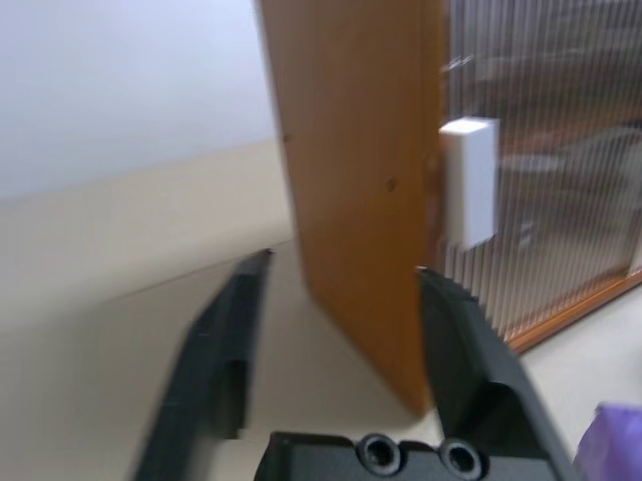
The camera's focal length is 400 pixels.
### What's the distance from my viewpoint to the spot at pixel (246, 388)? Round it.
8 cm

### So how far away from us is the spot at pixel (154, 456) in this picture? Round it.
6 cm

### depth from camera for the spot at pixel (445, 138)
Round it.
16 cm

